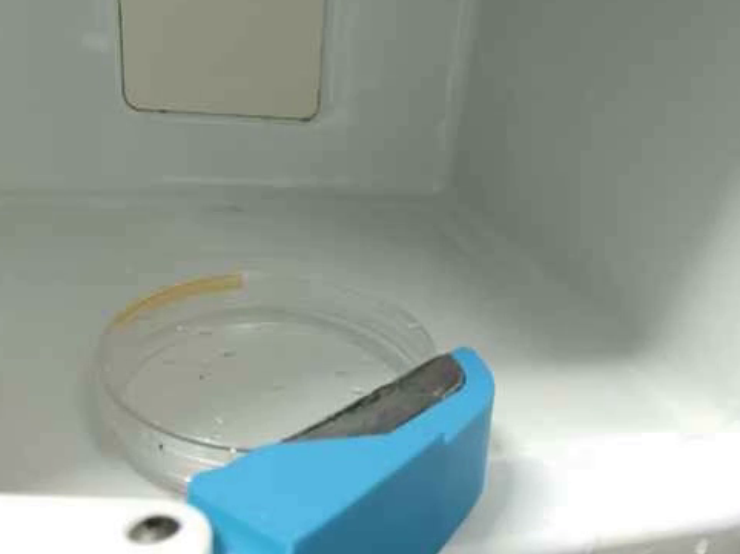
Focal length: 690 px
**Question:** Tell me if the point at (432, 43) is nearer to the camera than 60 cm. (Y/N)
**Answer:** Y.

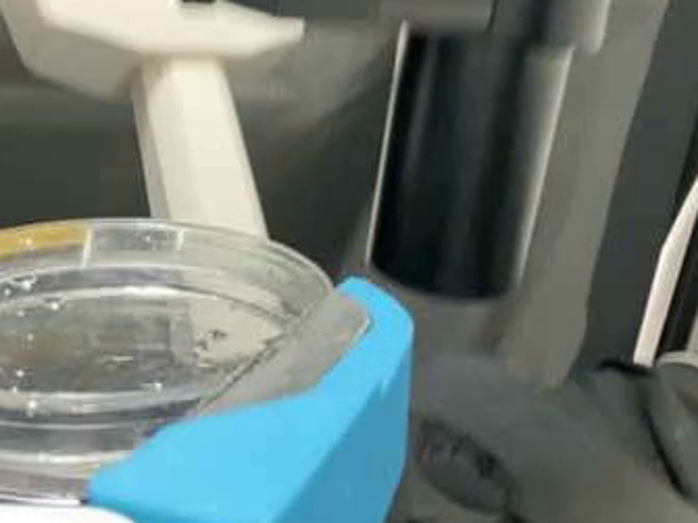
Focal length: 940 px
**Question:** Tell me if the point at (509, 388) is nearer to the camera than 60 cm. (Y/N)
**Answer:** Y.

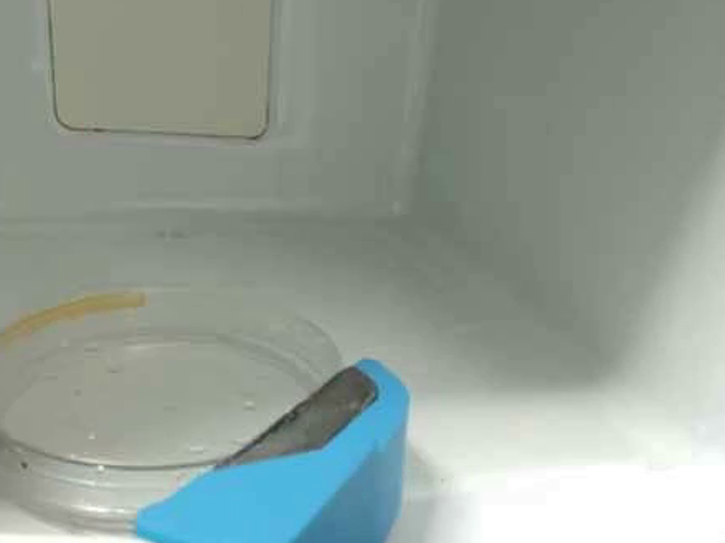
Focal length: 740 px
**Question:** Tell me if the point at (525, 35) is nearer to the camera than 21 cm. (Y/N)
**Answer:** N.

